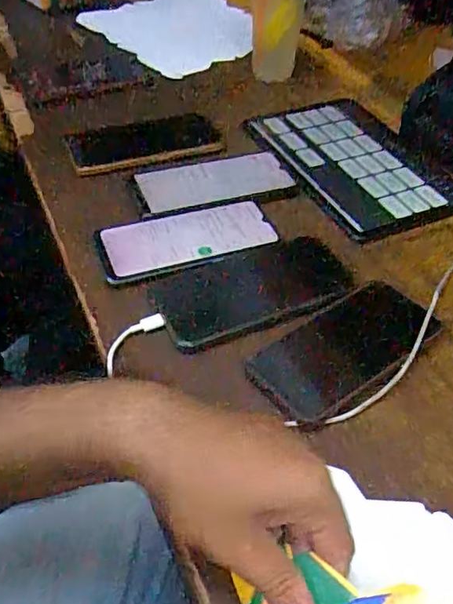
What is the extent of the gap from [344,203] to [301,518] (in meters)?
0.381

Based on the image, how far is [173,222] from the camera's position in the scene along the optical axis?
53.9 centimetres

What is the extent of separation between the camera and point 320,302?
473 millimetres

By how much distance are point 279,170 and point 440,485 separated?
36.7 centimetres

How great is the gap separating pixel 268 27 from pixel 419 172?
1.092 ft

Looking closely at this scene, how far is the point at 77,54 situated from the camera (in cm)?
82.8

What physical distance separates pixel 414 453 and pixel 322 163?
0.364 meters

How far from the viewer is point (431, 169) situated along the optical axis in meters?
0.619

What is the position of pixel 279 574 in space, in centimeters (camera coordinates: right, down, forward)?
(2.7, 14.0, 27.9)

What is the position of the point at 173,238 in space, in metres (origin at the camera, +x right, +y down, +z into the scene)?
(-0.048, -0.059, 0.521)

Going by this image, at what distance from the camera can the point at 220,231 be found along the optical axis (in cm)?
52.7

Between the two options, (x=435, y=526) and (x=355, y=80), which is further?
(x=355, y=80)

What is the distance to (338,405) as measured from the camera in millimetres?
401

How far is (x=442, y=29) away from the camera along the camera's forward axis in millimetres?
878

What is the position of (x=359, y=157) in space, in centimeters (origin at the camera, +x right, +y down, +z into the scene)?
(15.2, -16.6, 64.3)

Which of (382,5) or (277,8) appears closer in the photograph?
(277,8)

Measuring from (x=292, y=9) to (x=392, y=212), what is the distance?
14.34 inches

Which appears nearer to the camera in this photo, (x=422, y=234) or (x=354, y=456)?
(x=354, y=456)

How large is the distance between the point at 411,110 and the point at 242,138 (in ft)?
0.664

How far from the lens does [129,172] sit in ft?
2.006

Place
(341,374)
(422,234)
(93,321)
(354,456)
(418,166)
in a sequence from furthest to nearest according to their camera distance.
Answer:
1. (418,166)
2. (422,234)
3. (93,321)
4. (341,374)
5. (354,456)

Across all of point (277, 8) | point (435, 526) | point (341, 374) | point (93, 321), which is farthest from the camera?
point (277, 8)

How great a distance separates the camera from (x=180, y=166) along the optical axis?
606mm
